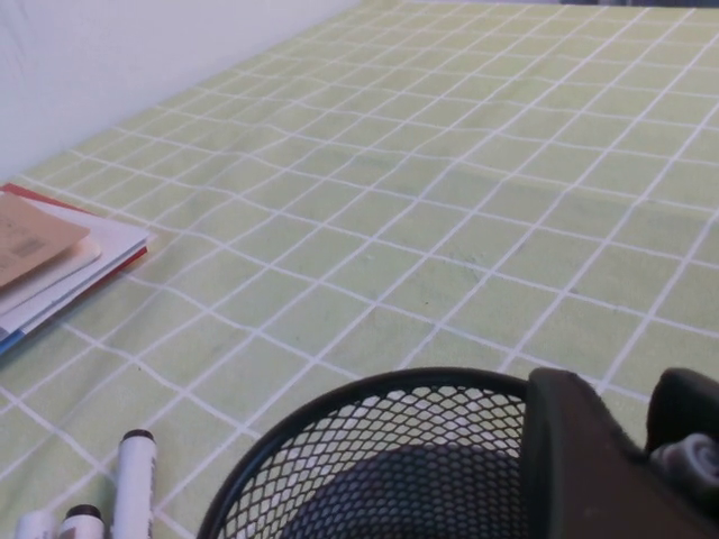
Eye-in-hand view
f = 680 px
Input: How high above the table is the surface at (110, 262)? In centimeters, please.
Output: around 1.9 centimetres
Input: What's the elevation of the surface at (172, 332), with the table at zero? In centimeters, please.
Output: around 0.0 centimetres
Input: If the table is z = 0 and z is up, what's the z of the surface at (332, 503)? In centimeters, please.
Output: around 7.0 centimetres
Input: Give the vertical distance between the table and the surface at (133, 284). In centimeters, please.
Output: around 0.0 centimetres
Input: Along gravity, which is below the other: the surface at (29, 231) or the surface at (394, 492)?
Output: the surface at (29, 231)
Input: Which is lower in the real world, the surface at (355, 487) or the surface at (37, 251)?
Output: the surface at (37, 251)
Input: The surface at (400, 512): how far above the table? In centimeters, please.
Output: around 6.0 centimetres
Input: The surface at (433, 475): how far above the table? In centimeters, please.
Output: around 6.8 centimetres
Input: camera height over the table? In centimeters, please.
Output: around 21.2 centimetres
